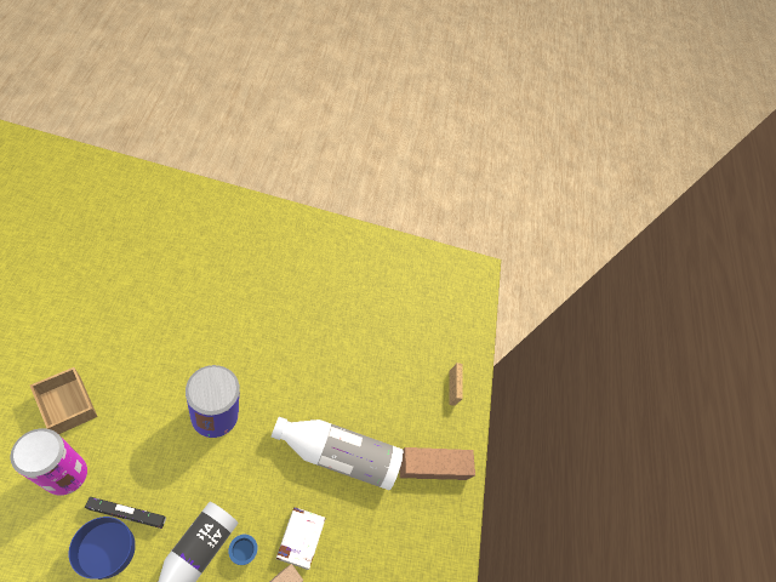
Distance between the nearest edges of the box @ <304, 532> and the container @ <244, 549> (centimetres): 2.6
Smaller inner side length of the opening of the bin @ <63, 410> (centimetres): 5.0
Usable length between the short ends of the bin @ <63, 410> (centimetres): 6.0
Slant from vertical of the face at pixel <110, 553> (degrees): 90
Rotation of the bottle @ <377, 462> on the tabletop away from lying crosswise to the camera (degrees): 16
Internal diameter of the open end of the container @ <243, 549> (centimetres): 2.7
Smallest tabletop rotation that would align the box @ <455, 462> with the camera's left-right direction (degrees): 1
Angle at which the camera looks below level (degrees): 59
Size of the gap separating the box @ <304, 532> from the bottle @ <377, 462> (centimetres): 6.1
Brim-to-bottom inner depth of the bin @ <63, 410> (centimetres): 3.6
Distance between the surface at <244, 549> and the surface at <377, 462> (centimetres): 20.6
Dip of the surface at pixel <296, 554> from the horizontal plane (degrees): 0
